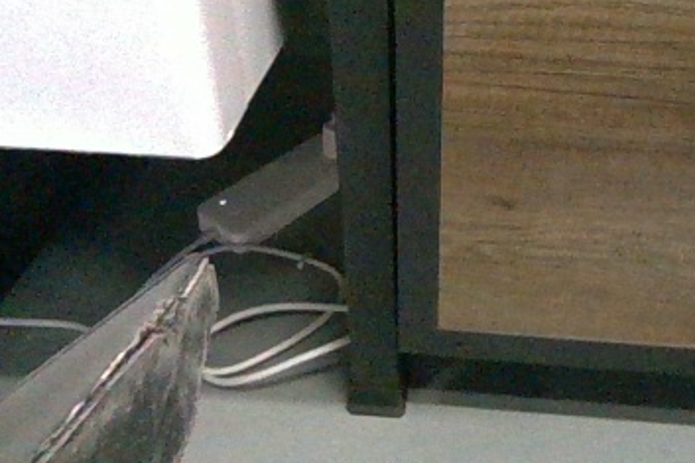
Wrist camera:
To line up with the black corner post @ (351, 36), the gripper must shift left.
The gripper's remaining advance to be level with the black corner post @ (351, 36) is 36 cm.
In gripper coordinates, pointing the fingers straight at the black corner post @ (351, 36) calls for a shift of 7 cm left and 12 cm down.
